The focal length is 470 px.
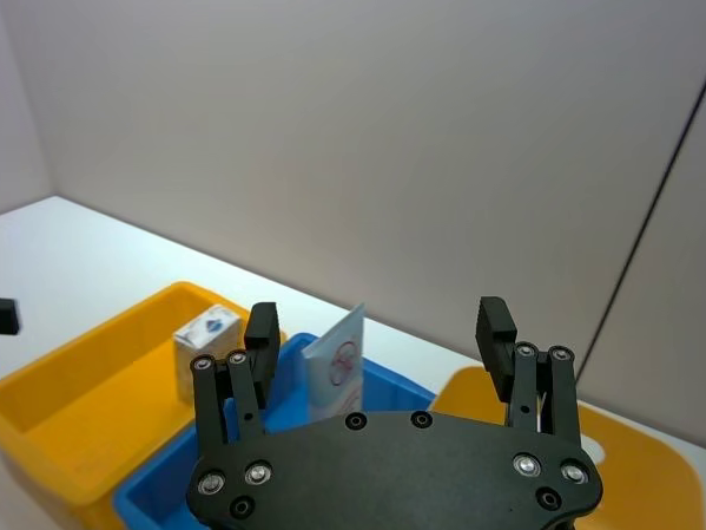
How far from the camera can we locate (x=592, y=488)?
0.340ft

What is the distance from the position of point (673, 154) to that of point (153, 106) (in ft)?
2.009

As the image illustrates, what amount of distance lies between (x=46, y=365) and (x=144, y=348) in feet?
0.356

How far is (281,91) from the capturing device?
1.699 feet

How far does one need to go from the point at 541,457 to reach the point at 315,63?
45.7 centimetres

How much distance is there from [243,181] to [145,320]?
0.216 m

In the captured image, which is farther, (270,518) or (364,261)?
(364,261)

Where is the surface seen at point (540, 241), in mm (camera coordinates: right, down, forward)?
(182, -23, 446)

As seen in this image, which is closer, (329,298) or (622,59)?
(622,59)

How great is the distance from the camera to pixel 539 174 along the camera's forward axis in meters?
0.414

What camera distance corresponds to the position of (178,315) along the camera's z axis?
0.584m

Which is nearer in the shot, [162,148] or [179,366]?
[179,366]

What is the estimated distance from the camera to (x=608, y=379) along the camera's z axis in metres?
0.486

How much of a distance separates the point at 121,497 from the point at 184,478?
0.202 ft

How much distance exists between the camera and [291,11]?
1.555ft

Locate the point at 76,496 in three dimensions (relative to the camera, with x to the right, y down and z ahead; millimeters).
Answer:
(-208, 173, 348)

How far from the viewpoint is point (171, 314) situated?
575 millimetres

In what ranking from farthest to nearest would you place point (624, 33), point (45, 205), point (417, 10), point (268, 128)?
point (45, 205) > point (268, 128) > point (417, 10) > point (624, 33)

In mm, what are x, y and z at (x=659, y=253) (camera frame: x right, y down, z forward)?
(266, -10, 394)

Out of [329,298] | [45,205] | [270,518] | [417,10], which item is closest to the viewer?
[270,518]

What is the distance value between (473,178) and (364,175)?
0.406ft

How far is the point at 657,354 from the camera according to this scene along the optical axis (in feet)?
1.450

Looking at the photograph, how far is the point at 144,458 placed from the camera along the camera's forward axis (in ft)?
1.217
